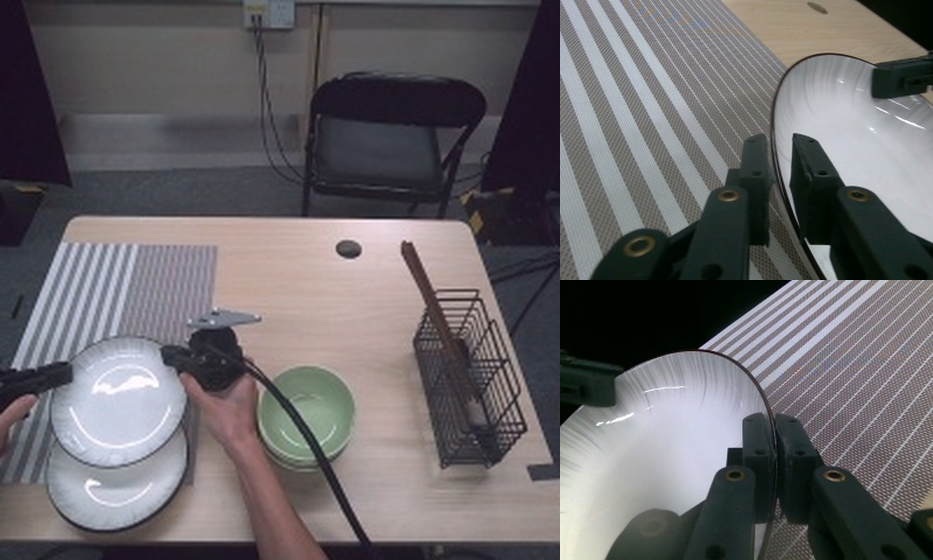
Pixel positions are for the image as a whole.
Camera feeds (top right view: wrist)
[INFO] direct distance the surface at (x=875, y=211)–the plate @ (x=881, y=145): 15.0 cm
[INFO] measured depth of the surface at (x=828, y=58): 17.1 cm
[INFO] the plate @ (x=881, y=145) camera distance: 19.3 cm
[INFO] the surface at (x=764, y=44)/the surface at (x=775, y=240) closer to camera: the surface at (x=775, y=240)
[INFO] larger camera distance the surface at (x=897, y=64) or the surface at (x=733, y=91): the surface at (x=733, y=91)
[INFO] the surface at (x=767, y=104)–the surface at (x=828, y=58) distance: 9.4 cm
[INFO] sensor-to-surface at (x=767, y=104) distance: 25.6 cm
